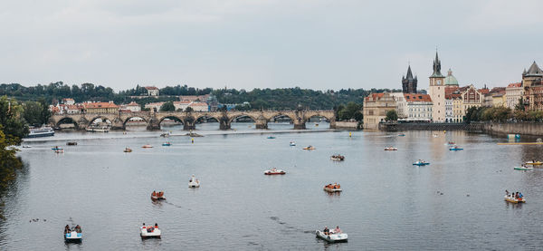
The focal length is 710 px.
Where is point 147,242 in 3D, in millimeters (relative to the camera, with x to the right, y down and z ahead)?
(-8622, 8148, 49281)

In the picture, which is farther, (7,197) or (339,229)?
(7,197)

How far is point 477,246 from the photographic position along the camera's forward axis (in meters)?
47.2

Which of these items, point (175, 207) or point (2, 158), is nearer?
point (2, 158)

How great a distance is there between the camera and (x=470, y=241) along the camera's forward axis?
4841cm

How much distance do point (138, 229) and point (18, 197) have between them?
1964 centimetres

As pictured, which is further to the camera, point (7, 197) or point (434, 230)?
point (7, 197)

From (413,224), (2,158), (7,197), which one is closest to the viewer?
(2,158)

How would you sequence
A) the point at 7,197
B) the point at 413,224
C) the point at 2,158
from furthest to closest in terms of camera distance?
the point at 7,197
the point at 413,224
the point at 2,158

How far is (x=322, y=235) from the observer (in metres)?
49.3

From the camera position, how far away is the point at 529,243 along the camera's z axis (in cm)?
4762

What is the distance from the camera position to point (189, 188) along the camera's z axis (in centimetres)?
7488

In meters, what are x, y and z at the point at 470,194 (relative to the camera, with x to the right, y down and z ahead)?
(19.17, 6.64, 68.12)

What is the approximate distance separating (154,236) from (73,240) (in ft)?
18.3

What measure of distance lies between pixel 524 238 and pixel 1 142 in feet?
117

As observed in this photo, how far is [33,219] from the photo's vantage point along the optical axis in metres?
56.6

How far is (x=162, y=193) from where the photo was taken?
219 feet

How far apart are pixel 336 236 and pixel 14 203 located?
31581 millimetres

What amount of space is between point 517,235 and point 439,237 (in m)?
5.57

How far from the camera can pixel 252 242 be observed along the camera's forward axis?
4903cm

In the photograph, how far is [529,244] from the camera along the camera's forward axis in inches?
1866

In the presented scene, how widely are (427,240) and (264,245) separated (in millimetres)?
11327

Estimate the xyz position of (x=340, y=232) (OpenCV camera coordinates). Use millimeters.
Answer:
(4823, 7439, 49188)
